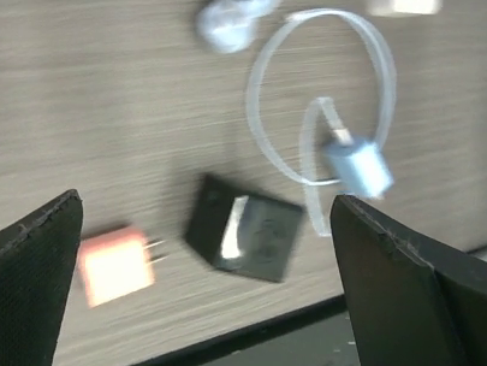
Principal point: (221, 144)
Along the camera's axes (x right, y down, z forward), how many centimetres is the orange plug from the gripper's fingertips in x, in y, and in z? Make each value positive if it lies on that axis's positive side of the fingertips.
[-6.7, 6.3, 16.3]

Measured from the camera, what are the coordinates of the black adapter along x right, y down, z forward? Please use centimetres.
[1.6, 5.7, 31.5]

